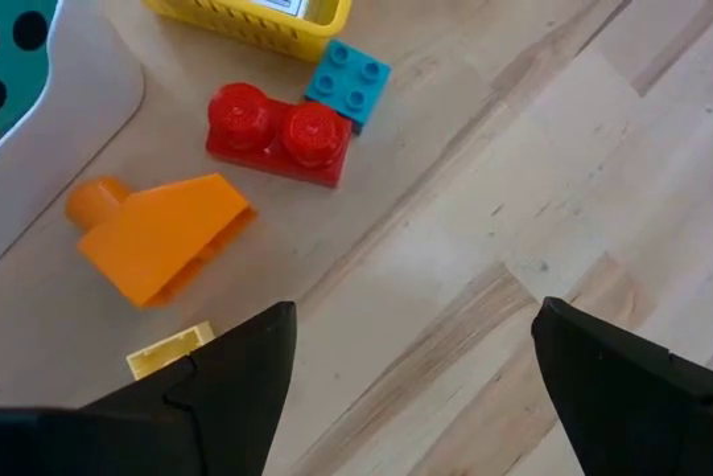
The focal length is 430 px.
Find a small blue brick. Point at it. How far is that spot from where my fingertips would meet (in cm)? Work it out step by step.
Where the fingertips would meet: pixel (415, 317), depth ≈ 11.0 cm
Small blue brick: pixel (350, 74), depth ≈ 20.2 cm
Ahead = object depth − fingertip depth = 20.2 − 11.0 = 9.2 cm
Right of the fingertips ≈ -2.2 cm
Down from the fingertips ≈ -9.8 cm
Straight-line distance = √(ahead² + right² + down²) = √(9.2² + (-2.2)² + (-9.8)²) = 13.6 cm
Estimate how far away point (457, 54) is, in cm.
23.1
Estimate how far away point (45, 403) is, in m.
0.197
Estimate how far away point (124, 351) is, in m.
0.203
